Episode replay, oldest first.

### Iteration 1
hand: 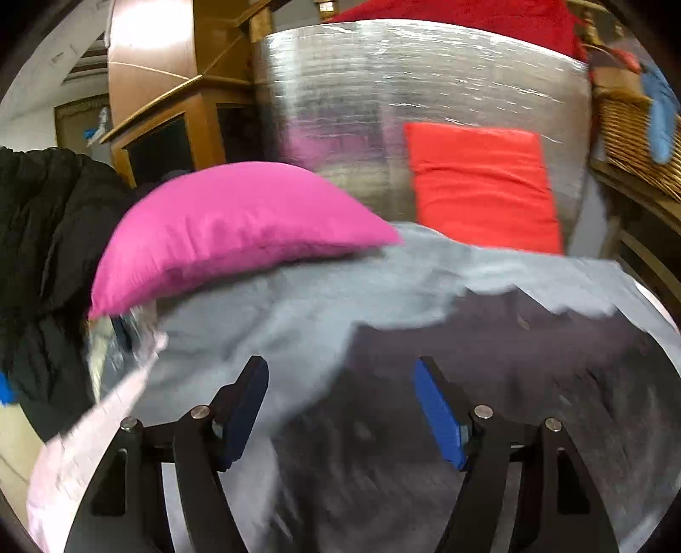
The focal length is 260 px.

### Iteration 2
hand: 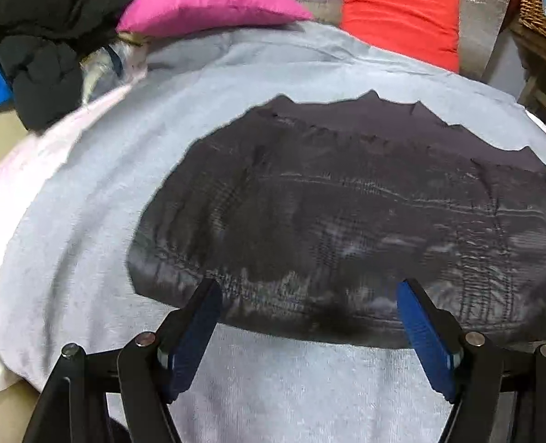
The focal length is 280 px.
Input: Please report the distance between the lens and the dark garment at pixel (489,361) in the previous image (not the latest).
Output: 240 mm.
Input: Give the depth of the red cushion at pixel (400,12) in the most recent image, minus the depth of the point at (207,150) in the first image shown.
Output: 122 mm.
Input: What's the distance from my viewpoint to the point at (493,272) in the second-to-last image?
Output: 402 mm.
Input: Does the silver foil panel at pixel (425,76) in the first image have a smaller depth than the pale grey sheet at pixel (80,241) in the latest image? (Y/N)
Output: N.
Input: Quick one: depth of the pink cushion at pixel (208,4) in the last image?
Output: 410 mm.
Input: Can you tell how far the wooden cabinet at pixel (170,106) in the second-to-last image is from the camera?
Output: 403 mm.
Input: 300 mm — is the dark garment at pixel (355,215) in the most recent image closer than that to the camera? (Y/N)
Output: Y.
